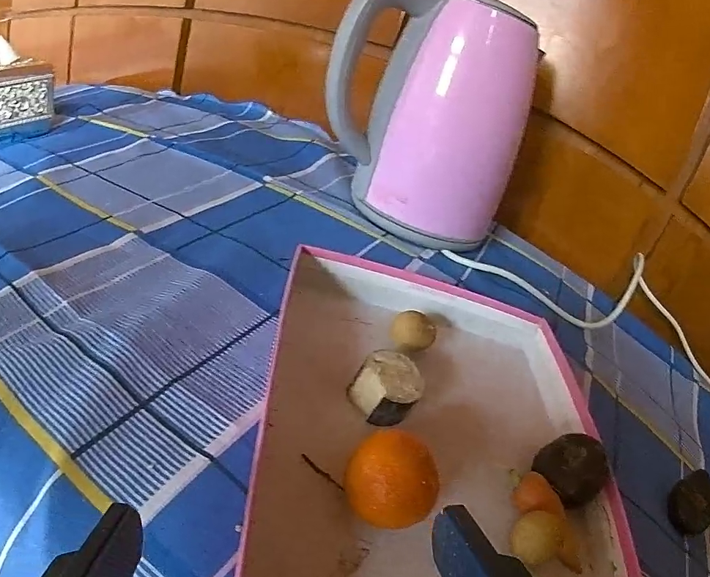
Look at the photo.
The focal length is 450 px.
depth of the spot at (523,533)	17 centimetres
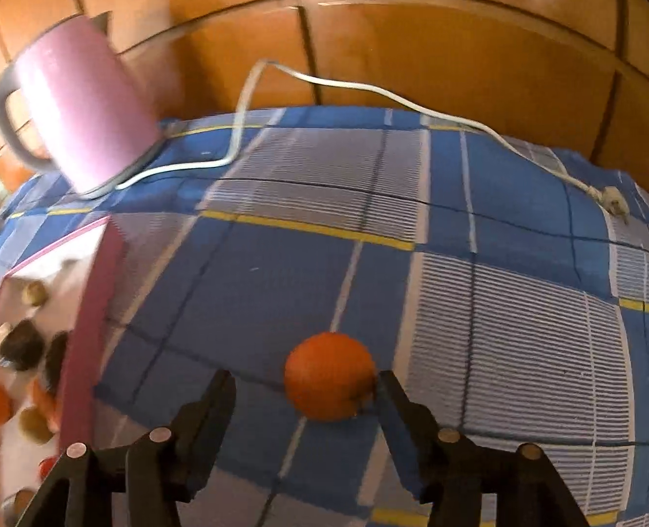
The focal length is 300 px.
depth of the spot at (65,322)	17 centimetres
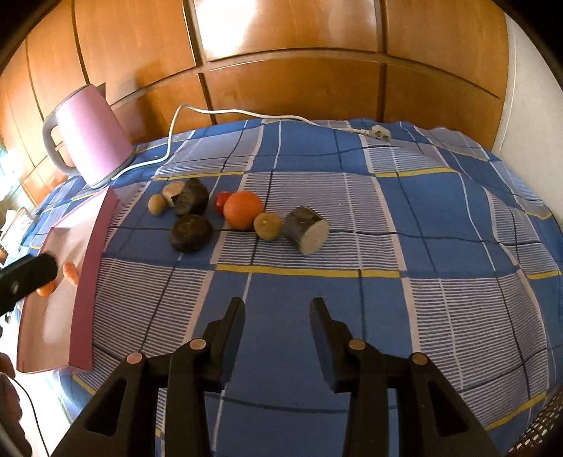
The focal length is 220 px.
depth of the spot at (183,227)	20 centimetres
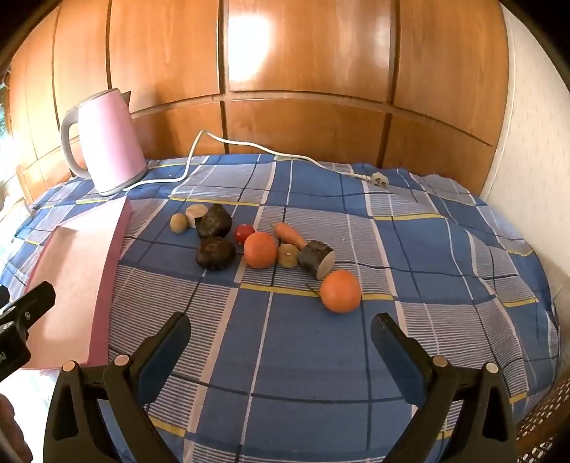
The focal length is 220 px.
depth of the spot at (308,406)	13 centimetres
